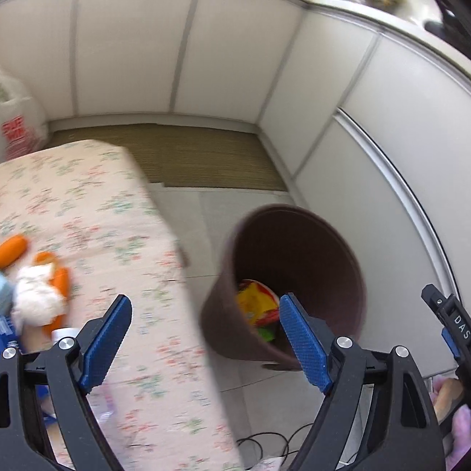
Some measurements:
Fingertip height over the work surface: 143 mm
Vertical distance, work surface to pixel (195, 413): 0 mm
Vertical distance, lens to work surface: 268 mm
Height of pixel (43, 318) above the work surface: 39 mm
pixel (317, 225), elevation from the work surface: 29 mm
